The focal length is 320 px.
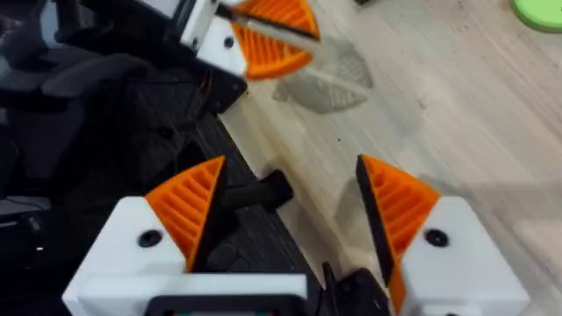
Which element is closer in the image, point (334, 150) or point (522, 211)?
point (522, 211)

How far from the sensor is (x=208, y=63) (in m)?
0.285

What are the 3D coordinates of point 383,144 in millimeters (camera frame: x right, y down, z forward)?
(120, -11, 391)

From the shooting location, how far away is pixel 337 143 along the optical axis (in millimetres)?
417

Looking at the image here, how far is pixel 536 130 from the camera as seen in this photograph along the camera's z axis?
1.064 feet

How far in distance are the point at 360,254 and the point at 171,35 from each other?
0.324m

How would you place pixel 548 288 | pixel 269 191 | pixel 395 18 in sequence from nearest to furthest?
pixel 548 288 < pixel 395 18 < pixel 269 191

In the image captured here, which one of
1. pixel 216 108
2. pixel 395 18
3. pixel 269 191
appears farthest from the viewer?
pixel 216 108

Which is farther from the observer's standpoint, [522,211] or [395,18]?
[395,18]

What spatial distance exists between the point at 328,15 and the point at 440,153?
226mm

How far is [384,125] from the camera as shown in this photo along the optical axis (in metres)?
0.391

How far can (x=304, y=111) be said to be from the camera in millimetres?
439

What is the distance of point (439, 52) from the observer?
1.199ft

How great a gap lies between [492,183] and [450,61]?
0.141 meters

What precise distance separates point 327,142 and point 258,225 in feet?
2.838

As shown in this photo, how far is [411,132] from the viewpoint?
37.7 centimetres

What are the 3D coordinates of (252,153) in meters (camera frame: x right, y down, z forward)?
(-0.048, 0.000, 0.474)

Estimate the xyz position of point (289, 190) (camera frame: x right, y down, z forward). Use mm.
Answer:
(6, 51, 441)

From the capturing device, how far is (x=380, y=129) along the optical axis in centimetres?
39.3

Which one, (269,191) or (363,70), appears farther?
(269,191)

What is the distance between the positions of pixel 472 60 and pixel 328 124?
17.6cm

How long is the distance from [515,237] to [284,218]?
26.5 centimetres

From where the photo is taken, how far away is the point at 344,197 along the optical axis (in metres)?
0.411
